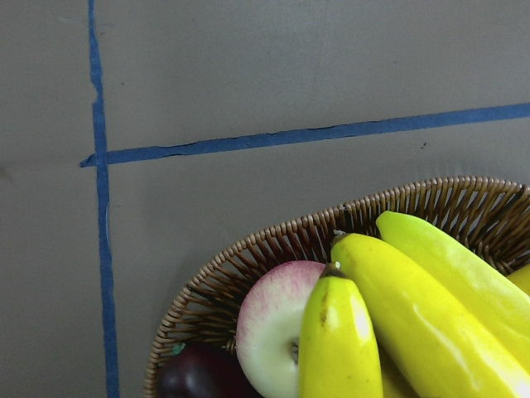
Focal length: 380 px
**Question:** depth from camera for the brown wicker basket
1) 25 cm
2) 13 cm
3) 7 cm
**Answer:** 1

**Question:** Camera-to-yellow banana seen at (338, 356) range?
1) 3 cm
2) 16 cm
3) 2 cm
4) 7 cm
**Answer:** 2

